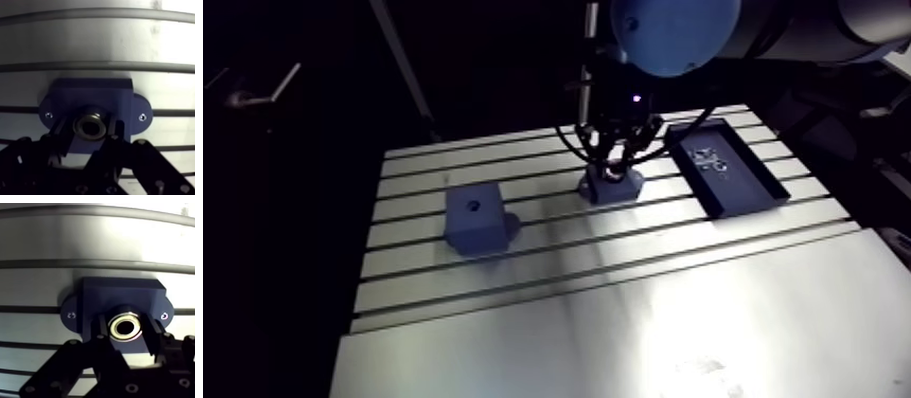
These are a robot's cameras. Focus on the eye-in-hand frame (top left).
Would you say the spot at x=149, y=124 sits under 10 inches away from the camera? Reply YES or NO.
YES
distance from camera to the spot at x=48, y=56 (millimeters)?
186 millimeters
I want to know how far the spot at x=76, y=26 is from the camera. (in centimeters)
17.1 centimeters
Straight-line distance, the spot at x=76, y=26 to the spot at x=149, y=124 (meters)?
0.119 meters
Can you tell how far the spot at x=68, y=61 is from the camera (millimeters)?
187 millimeters
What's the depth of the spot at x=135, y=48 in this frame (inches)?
6.8 inches
